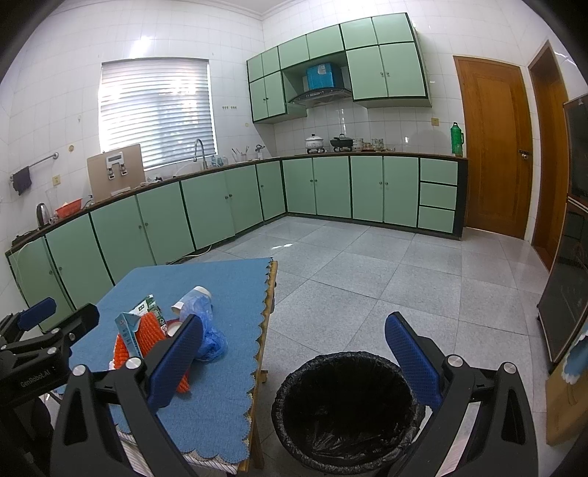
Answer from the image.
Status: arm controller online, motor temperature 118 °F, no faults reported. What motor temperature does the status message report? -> 118 °F
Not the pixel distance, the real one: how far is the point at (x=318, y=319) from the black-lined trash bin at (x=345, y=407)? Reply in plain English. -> Measured in 3D, the distance from the point at (x=318, y=319) to the black-lined trash bin at (x=345, y=407) is 57cm.
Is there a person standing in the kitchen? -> No, nobody is standing in the kitchen.
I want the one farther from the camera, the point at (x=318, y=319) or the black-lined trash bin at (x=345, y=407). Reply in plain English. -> From the camera's viewpoint, the farther of the point at (x=318, y=319) and the black-lined trash bin at (x=345, y=407) is the point at (x=318, y=319).
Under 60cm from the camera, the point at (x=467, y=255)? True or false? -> false
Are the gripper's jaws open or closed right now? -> Open
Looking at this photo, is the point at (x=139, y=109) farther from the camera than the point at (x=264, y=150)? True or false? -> false
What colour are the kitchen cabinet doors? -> Light green
